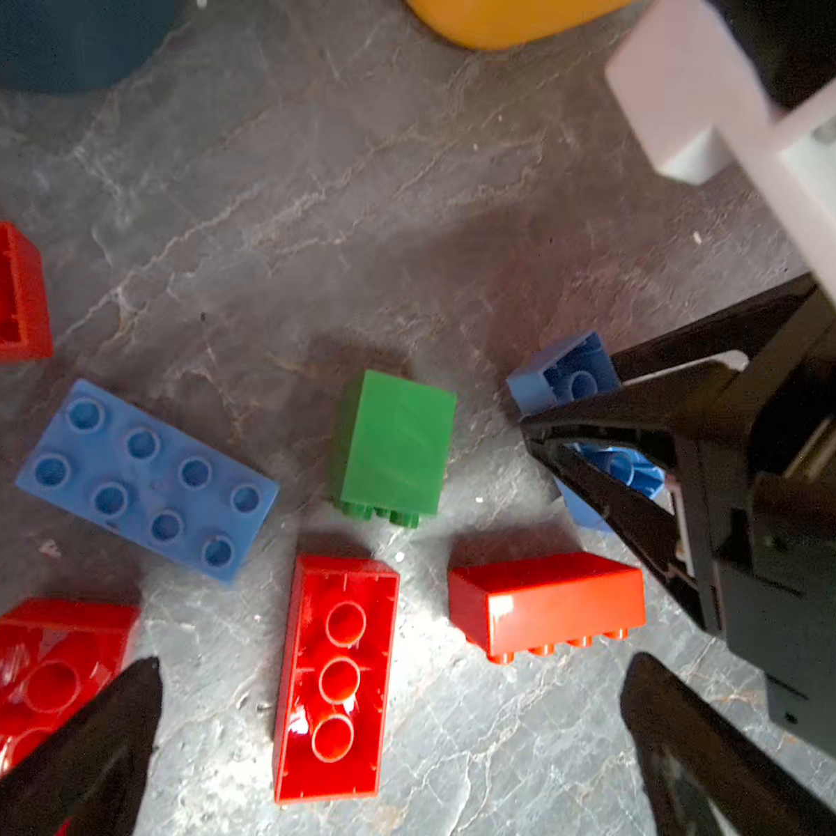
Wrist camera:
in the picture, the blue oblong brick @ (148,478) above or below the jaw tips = above
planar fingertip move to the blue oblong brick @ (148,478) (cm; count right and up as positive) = [-7, +1]
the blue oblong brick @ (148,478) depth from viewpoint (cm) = 14
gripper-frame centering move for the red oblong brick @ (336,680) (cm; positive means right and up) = [-2, -5]
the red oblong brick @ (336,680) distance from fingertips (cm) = 7
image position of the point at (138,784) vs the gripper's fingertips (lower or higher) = lower
